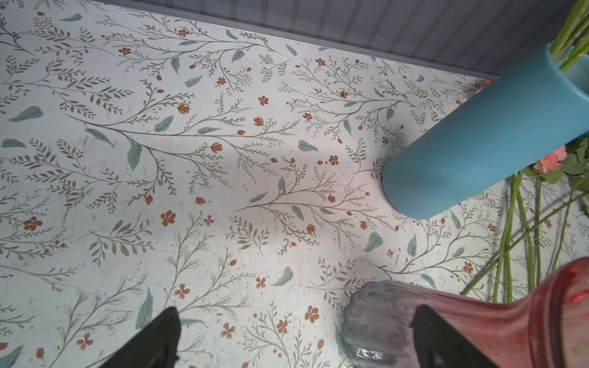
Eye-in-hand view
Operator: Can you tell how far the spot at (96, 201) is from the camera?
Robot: around 0.270 m
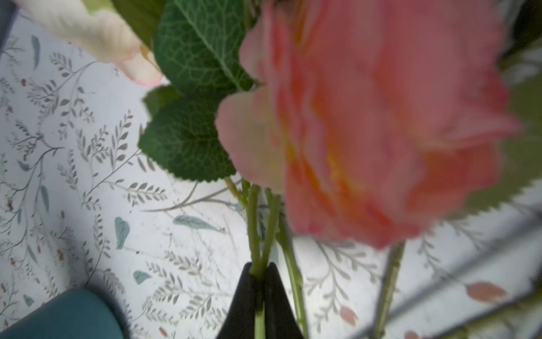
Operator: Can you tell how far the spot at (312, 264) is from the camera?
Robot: around 0.102 m
